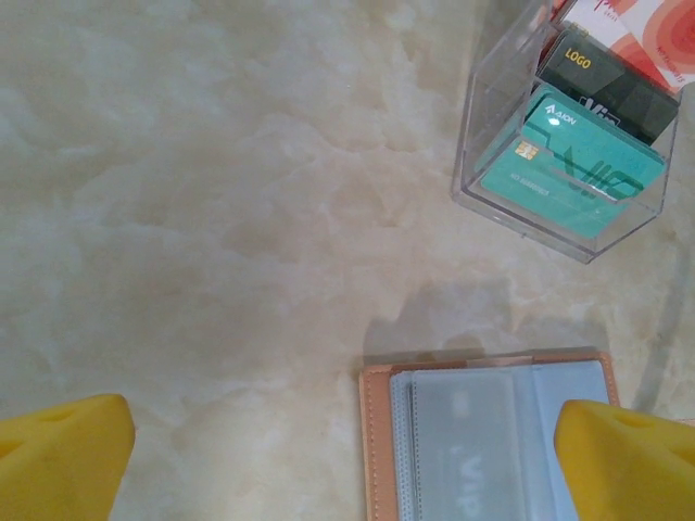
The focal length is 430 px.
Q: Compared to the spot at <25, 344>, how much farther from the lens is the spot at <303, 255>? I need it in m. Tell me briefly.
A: 0.05 metres.
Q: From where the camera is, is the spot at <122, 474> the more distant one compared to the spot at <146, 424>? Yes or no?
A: no
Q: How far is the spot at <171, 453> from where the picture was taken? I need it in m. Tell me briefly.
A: The spot at <171, 453> sits about 0.16 metres away.
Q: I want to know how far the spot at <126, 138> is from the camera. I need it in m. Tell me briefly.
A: It's about 0.18 metres away.
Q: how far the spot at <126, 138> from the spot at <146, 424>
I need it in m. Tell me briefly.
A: It comes to 0.12 metres.
